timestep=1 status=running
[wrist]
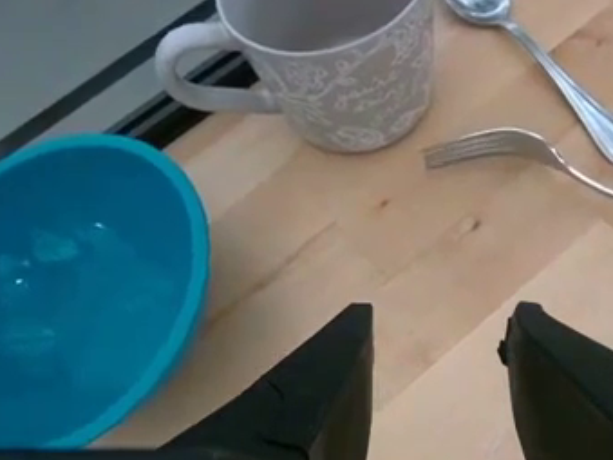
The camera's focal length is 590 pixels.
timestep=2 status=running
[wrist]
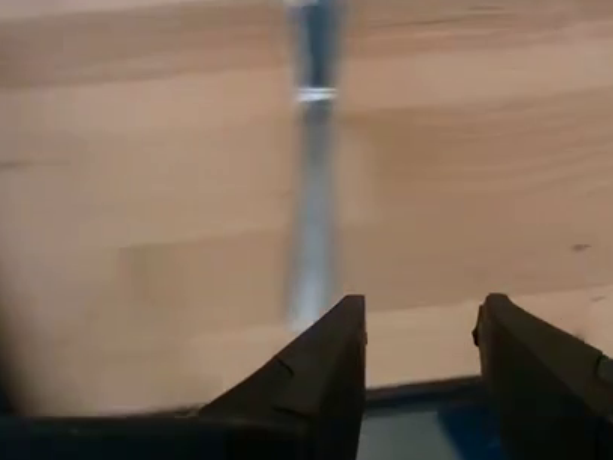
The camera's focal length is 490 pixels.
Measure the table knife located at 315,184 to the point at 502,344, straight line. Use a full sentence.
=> The direct distance between the table knife located at 315,184 and the point at 502,344 works out to 138 mm.
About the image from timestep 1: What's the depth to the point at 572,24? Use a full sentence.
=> From where the picture was taken, the point at 572,24 is about 333 mm away.
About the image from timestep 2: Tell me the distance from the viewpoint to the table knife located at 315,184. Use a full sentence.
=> From the lens, the table knife located at 315,184 is about 211 mm away.
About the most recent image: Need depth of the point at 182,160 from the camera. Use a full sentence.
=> The camera's distance to the point at 182,160 comes out to 213 mm.
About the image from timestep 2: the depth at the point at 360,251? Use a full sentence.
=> The z-distance from the camera to the point at 360,251 is 220 mm.
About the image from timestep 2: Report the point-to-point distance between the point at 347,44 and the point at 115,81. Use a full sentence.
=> Between the point at 347,44 and the point at 115,81, the distance is 93 mm.
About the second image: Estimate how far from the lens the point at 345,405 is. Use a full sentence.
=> As far as I can tell, the point at 345,405 is 80 mm from the camera.
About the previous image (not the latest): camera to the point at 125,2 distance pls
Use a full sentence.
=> The point at 125,2 appears at a camera distance of 1851 mm.
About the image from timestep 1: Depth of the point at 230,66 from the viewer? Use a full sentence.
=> The estimated depth of the point at 230,66 from the camera is 367 mm.
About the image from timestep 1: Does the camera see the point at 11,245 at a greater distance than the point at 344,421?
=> Yes.
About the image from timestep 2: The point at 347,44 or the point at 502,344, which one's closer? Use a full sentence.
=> Checking the point at 502,344 against the point at 347,44, the one with less depth is the point at 502,344.
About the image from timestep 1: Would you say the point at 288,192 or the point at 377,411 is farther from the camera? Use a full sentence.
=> Comparing how far the point at 288,192 and the point at 377,411 are from the camera, the farther is the point at 288,192.
